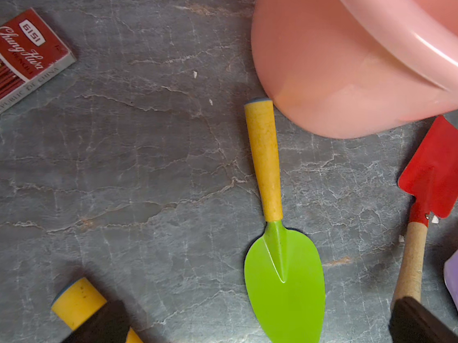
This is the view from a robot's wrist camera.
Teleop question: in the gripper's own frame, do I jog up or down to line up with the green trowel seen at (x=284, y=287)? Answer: down
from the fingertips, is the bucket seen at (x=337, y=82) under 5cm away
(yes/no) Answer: no
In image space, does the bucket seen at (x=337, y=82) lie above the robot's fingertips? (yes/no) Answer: yes
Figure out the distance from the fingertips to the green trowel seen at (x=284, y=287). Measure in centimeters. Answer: 16.6cm
